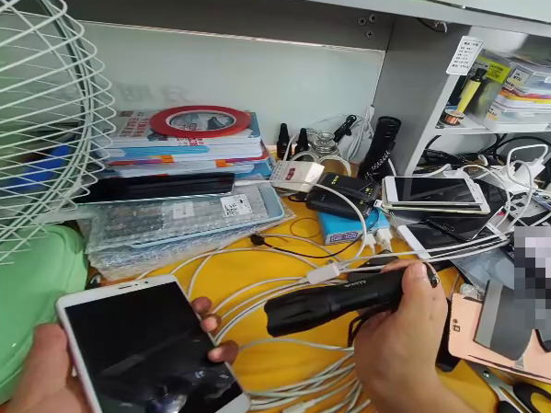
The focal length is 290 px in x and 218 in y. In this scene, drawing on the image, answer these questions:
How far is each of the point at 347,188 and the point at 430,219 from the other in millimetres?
133

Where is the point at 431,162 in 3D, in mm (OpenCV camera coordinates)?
(309, -114, 532)

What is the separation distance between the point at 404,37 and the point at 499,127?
22.2 cm

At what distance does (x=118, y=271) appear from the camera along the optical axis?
1.325 ft

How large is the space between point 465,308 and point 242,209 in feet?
0.983

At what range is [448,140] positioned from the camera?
48.4cm

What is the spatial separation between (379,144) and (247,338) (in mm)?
332

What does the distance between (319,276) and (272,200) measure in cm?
14.8

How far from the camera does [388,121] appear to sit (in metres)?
0.368

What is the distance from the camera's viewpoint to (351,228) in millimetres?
386

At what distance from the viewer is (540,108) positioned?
30.7 centimetres

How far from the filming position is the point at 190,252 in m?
0.409

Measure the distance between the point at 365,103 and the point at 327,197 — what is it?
0.254 metres

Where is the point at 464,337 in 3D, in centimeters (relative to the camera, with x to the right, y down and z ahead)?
(17.6, 16.8, 26.4)

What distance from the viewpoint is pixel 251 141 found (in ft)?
1.439

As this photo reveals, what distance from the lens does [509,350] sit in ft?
0.823

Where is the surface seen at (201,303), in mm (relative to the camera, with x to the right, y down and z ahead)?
(-54, 105, 303)

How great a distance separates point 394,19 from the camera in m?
0.347
